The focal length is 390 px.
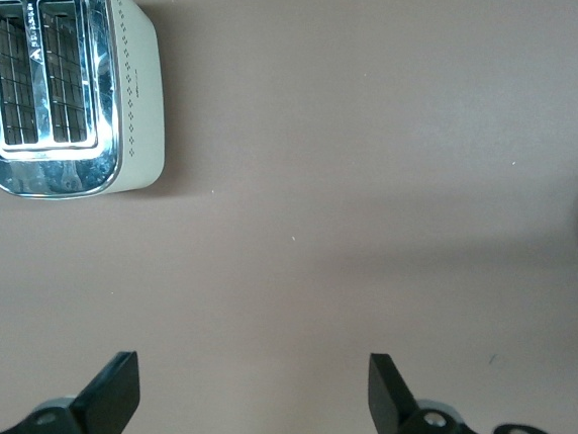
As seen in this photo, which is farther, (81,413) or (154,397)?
(154,397)

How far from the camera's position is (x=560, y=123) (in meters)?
0.580

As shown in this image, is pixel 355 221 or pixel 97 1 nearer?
pixel 97 1

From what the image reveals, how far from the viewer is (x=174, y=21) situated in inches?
21.77

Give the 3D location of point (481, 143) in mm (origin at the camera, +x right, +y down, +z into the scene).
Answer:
(281, -108, 581)

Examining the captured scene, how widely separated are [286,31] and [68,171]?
0.347m

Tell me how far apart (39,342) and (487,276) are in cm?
71.7

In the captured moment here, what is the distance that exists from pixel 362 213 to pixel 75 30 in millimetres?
432

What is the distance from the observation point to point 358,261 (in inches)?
23.65

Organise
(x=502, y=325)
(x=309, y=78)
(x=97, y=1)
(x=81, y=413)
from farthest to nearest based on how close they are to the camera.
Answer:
(x=502, y=325) > (x=309, y=78) > (x=97, y=1) > (x=81, y=413)

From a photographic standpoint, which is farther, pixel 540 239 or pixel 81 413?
pixel 540 239

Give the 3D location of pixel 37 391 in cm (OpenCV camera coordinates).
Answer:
(-41.5, 28.7, 62.0)

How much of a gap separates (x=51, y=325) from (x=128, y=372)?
578 mm

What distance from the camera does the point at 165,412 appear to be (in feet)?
2.062

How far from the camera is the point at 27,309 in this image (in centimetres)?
60.3

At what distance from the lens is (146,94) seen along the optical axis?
1.567ft

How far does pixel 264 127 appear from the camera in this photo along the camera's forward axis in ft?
1.880

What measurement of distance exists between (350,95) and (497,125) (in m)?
0.220

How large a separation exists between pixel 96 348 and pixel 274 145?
0.430 m

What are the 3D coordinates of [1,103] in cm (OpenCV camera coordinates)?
(-30.3, -11.9, 40.4)

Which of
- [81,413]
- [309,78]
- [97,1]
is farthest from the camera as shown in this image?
[309,78]

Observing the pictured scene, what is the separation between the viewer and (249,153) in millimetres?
577

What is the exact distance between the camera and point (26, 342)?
610 mm
